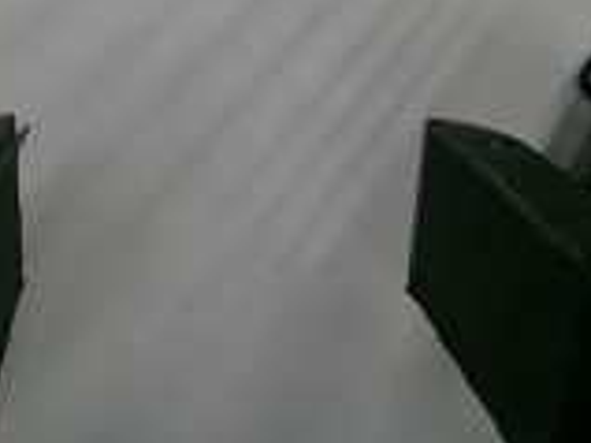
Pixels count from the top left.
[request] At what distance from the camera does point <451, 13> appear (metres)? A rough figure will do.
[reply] Depth: 0.18 metres.
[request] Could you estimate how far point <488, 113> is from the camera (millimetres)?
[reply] That's 175 millimetres.
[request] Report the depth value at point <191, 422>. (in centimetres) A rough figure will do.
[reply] Roughly 13 centimetres from the viewpoint.
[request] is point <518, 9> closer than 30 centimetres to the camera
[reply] yes
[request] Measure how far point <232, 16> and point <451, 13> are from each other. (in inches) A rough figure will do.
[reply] It comes to 2 inches.
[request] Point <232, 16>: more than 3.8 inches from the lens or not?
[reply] yes
